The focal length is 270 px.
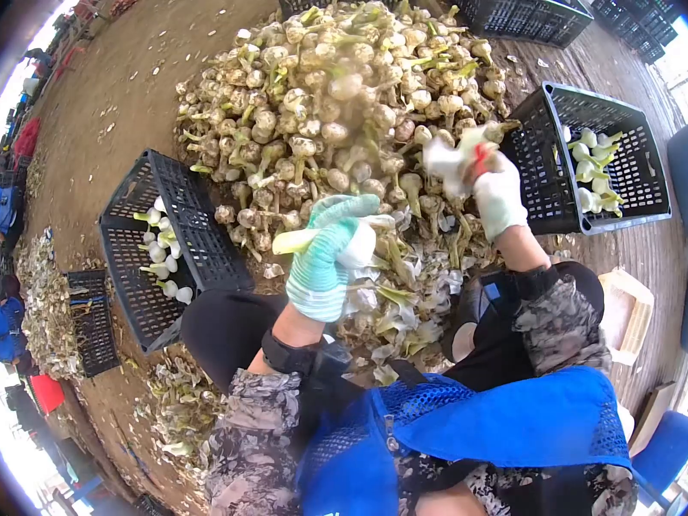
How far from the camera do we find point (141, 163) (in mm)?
482

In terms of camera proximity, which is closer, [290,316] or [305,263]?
[305,263]

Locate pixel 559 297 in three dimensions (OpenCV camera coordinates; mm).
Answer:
(242, 43, 223)

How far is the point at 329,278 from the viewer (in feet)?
0.790

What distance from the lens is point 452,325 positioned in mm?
629

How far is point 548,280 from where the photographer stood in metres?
0.231

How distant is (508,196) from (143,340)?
76.2 centimetres

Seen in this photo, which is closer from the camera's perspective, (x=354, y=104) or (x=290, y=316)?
(x=290, y=316)

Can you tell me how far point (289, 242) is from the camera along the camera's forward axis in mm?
232

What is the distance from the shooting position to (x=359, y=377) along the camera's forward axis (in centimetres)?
63.6

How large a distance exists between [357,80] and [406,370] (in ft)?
1.837

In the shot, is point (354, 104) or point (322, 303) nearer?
point (322, 303)

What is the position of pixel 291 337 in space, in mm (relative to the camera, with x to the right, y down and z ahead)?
(-54, 80, 258)

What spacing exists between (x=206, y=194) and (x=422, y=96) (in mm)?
628

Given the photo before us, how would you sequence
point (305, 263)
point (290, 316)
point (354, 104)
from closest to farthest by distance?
1. point (305, 263)
2. point (290, 316)
3. point (354, 104)

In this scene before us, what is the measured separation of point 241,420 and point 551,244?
738mm

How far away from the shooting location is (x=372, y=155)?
1.822ft

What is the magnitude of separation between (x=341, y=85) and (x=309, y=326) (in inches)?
18.28

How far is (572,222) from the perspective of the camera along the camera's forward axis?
0.331m

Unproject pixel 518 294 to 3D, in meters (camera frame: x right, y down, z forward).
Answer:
(0.213, 0.044, 0.271)

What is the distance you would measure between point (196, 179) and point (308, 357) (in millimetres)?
663

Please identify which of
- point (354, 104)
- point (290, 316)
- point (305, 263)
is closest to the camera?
point (305, 263)

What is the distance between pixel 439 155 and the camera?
0.319m
